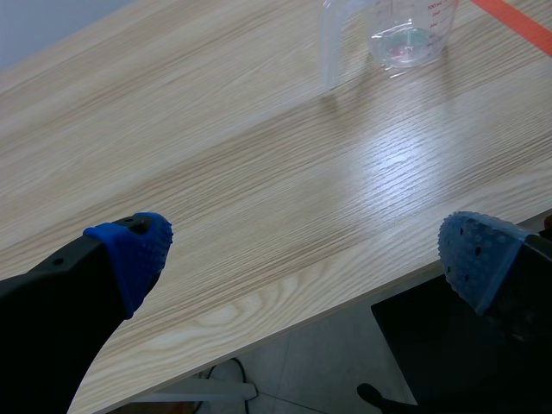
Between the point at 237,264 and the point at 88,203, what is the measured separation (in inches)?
7.90

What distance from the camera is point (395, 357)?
1.422ft

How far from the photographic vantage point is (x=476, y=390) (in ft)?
1.257

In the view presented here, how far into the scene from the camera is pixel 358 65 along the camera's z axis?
1.145 feet

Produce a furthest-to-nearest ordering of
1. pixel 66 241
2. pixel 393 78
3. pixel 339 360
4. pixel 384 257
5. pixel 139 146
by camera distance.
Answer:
pixel 339 360 > pixel 139 146 > pixel 66 241 > pixel 393 78 > pixel 384 257

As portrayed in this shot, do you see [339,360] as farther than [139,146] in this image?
Yes

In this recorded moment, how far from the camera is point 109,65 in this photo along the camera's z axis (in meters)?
0.490

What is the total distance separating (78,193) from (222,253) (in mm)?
206

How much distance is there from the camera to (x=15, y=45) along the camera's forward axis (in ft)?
1.980

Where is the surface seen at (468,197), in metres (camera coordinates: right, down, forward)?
(0.144, -0.013, 0.255)

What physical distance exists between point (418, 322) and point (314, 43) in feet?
1.200

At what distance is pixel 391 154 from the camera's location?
0.290 m

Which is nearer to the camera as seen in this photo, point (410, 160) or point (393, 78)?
point (410, 160)

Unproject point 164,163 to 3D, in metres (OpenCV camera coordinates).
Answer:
(-0.122, -0.054, 0.363)

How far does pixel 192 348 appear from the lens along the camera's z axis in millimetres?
260

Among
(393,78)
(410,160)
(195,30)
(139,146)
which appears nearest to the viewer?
(410,160)

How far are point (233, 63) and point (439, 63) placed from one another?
230 mm

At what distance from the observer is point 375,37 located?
313mm

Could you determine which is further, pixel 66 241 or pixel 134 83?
pixel 134 83

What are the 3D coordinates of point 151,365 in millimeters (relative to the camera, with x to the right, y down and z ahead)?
(-99, 118, 263)

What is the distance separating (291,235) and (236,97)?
186 millimetres

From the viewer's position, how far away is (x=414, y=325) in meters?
0.435

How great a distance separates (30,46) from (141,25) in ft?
0.894
